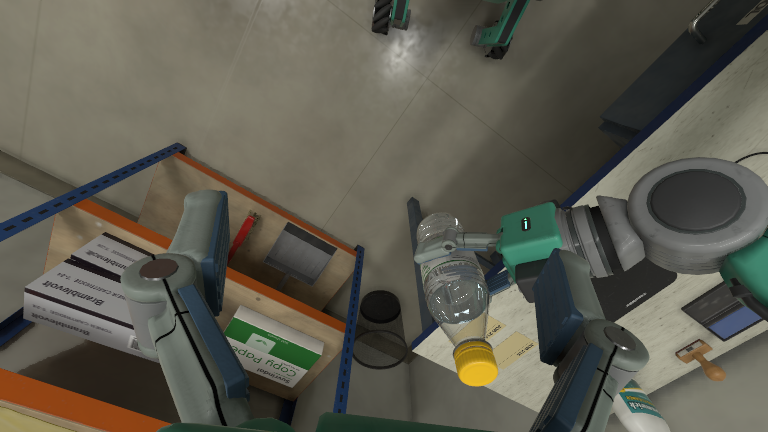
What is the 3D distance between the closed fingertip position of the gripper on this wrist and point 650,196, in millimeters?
218

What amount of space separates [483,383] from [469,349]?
29 millimetres

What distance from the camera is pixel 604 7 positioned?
3.369ft

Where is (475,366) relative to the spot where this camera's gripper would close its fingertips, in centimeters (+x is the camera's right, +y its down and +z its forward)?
(6.6, 10.2, 10.7)

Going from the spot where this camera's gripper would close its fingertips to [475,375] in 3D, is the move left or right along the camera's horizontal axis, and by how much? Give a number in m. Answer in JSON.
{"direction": "right", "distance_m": 0.067}

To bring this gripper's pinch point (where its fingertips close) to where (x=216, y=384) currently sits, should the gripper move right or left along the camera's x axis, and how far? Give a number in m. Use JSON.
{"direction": "left", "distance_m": 0.033}

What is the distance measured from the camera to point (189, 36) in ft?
3.541

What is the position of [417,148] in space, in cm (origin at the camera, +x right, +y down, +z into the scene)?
(13.6, -27.3, 126.0)

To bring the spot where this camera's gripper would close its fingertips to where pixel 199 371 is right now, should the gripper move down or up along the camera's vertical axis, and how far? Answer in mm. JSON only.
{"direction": "down", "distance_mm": 18}

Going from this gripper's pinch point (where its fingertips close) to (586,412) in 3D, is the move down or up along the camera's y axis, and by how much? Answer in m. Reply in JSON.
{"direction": "down", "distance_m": 0.030}

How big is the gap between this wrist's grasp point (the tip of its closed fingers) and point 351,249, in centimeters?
131.3

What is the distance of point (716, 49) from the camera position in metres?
0.464

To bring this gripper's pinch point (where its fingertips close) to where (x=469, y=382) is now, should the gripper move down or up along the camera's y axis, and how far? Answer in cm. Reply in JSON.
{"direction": "down", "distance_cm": 11.9}

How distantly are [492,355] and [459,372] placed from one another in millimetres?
29

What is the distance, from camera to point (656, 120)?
0.479 m

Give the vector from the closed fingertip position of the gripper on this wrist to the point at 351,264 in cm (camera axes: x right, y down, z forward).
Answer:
(-15.1, 21.0, 129.3)

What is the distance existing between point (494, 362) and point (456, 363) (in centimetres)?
2.9

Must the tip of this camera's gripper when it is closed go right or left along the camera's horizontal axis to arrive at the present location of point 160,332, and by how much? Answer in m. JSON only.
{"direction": "left", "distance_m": 0.053}

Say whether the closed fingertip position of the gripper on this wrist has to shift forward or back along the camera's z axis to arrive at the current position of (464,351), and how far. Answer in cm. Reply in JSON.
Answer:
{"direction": "forward", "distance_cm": 11.6}

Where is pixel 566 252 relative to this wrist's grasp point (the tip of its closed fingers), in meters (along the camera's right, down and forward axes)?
(0.068, 0.003, -0.005)
